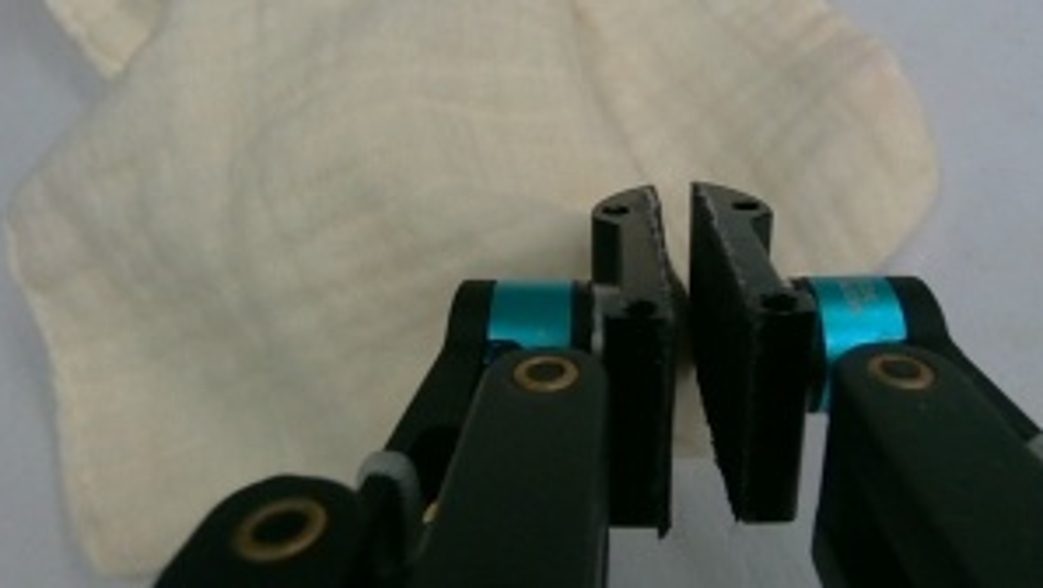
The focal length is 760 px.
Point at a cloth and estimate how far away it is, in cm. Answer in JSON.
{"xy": [432, 22], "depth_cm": 13.4}
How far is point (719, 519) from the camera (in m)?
0.114
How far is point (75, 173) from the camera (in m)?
0.133
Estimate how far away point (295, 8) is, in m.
0.143
